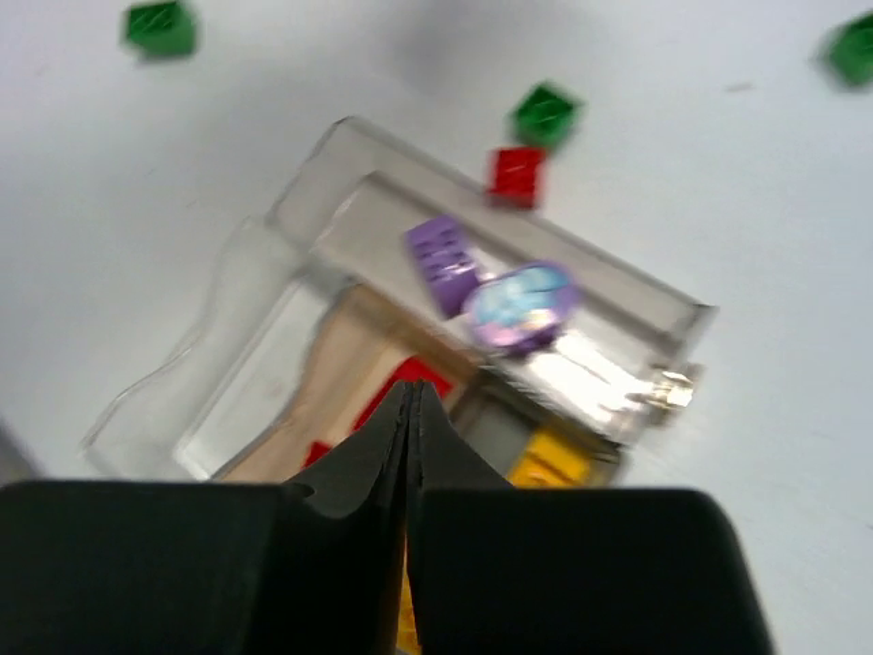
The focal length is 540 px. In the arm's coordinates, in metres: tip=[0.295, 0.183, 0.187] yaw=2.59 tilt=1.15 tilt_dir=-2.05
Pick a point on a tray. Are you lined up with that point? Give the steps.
Tray: at (307, 253)
Where the gripper would land, going straight down: (473, 439)
Gap right in the image ≈ -0.110 m
Gap up in the image ≈ 0.122 m
Image right, in the arm's axes = (cos(yaw), sin(yaw)) = (cos(2.59), sin(2.59)) = (-0.852, 0.524)
Image up, in the arm's axes = (-sin(yaw), cos(yaw)) = (-0.524, -0.852)
Move = gap right × image right + gap up × image up = -0.110 × (-0.852, 0.524) + 0.122 × (-0.524, -0.852) = (0.030, -0.162) m
Target = tip + move = (0.295, 0.183) + (0.030, -0.162) = (0.325, 0.021) m
Distance to move = √(0.030² + (-0.162)²) = 0.165 m
Lined up (within 0.02 m)? 0.165 ≥ 0.02, so no
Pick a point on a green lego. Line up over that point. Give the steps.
Green lego: at (158, 27)
Where the gripper would land, going straight down: (473, 439)
Gap right in the image ≈ -0.233 m
Gap up in the image ≈ 0.303 m
Image right, in the arm's axes = (cos(yaw), sin(yaw)) = (cos(2.59), sin(2.59)) = (-0.852, 0.524)
Image up, in the arm's axes = (-sin(yaw), cos(yaw)) = (-0.524, -0.852)
Move = gap right × image right + gap up × image up = -0.233 × (-0.852, 0.524) + 0.303 × (-0.524, -0.852) = (0.040, -0.380) m
Target = tip + move = (0.295, 0.183) + (0.040, -0.380) = (0.335, -0.197) m
Distance to move = √(0.040² + (-0.380)²) = 0.382 m
Lined up already (within 0.02 m)? 0.382 ≥ 0.02, so no
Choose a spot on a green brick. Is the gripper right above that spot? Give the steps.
Green brick: at (850, 55)
Where the gripper would land, going straight down: (473, 439)
Gap right in the image ≈ 0.227 m
Gap up in the image ≈ 0.221 m
Image right, in the arm's axes = (cos(yaw), sin(yaw)) = (cos(2.59), sin(2.59)) = (-0.852, 0.524)
Image up, in the arm's axes = (-sin(yaw), cos(yaw)) = (-0.524, -0.852)
Move = gap right × image right + gap up × image up = 0.227 × (-0.852, 0.524) + 0.221 × (-0.524, -0.852) = (-0.309, -0.069) m
Target = tip + move = (0.295, 0.183) + (-0.309, -0.069) = (-0.014, 0.114) m
Distance to move = √((-0.309)² + (-0.069)²) = 0.317 m
Lined up (within 0.02 m)? 0.317 ≥ 0.02, so no
